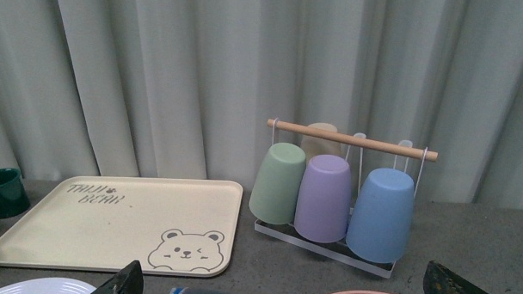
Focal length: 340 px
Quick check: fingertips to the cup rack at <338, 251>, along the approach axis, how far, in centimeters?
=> About 32.9 centimeters.
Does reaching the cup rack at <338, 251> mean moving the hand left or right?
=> Right, judging by the image.
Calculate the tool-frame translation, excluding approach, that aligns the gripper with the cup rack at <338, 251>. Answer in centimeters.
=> Go 12.7 centimeters to the right and 26.6 centimeters down.
